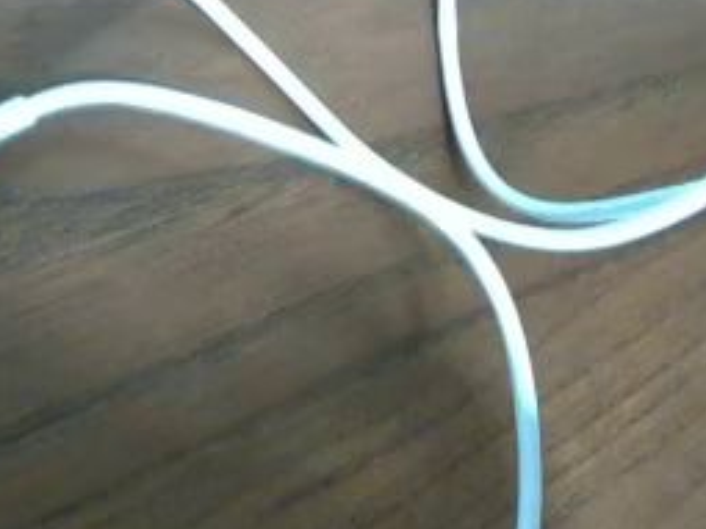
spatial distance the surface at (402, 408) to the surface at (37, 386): 0.053 metres
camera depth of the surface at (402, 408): 0.135 metres
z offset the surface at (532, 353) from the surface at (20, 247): 0.026 metres
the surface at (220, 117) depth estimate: 0.142 metres
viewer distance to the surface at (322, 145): 0.148 metres
